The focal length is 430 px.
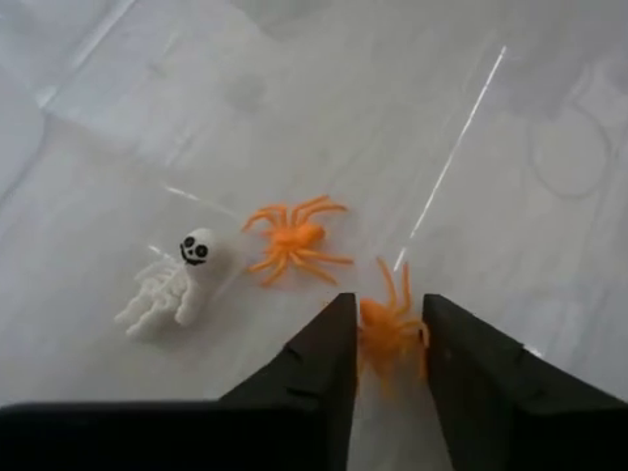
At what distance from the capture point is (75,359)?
0.127 meters

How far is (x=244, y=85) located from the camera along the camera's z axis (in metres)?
0.150

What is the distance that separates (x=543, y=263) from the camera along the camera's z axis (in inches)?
4.13

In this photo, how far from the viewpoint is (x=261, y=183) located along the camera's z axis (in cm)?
13.4

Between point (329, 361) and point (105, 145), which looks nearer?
point (329, 361)

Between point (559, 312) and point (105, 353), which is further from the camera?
point (105, 353)

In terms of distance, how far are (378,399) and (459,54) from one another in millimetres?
109

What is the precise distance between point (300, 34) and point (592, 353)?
13.6cm

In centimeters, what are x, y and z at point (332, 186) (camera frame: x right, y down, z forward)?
(0.6, -1.5, 12.7)

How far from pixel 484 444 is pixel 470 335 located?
0.063ft

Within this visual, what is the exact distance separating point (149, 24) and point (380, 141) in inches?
4.32

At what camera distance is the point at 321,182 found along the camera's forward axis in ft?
0.422

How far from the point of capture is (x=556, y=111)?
0.119 metres

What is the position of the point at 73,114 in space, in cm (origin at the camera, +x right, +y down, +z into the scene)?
(-8.7, -4.4, 16.3)

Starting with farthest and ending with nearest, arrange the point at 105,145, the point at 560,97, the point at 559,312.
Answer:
the point at 105,145
the point at 560,97
the point at 559,312

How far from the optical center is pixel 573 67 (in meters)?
0.123

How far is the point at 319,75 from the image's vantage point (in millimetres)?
144

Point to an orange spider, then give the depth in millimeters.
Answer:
[389,325], 108 millimeters
